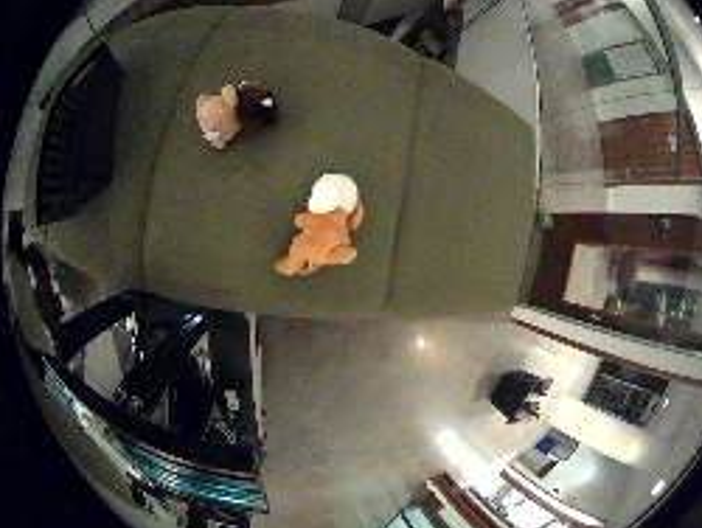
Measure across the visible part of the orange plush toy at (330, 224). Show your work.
Actual size ≈ 18.2 cm
Edges: (309, 273), (350, 181)
Size in pixels = sqrt((350 - 309)^2 + (273 - 181)^2) = 101 px
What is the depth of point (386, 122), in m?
0.45
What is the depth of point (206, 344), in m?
0.41
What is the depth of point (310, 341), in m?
0.87
